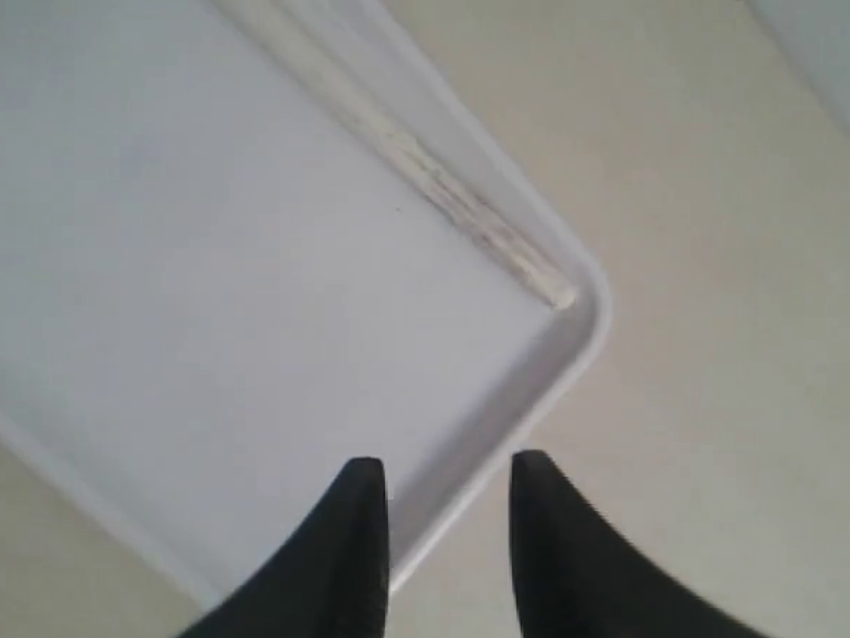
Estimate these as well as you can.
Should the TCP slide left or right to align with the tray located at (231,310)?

left

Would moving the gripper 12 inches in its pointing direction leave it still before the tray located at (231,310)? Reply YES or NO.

NO

